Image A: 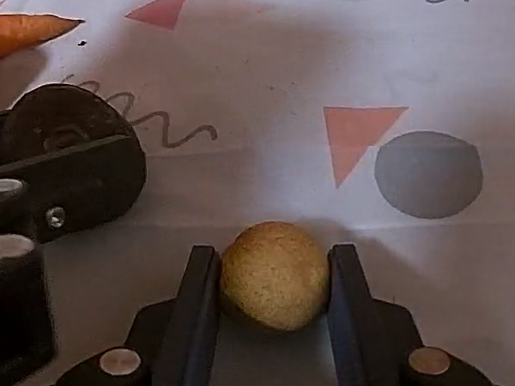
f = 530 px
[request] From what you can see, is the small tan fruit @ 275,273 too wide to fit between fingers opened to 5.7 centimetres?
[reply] no
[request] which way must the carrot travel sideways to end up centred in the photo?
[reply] right
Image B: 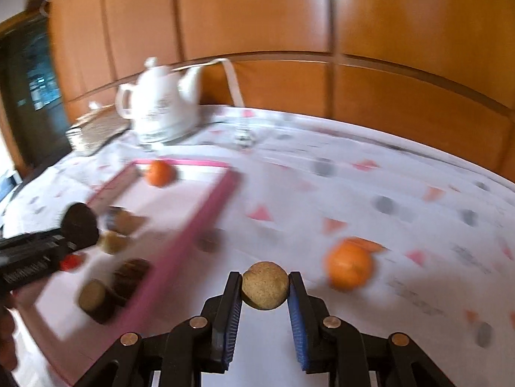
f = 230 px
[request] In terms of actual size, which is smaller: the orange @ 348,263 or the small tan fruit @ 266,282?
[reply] the small tan fruit
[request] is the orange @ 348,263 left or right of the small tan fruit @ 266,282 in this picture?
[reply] right
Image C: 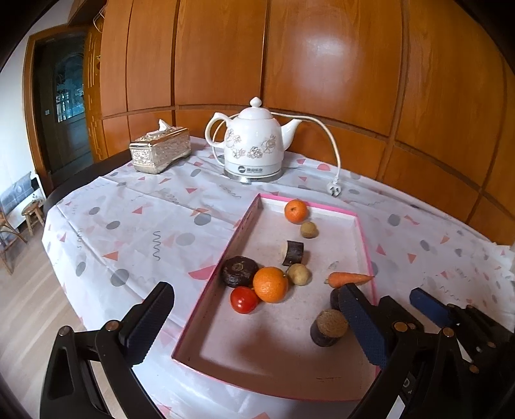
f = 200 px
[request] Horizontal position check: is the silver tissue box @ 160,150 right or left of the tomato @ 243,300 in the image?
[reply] left
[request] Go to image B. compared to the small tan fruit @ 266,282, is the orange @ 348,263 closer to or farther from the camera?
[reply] farther
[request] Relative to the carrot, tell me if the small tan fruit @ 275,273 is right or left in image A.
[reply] right
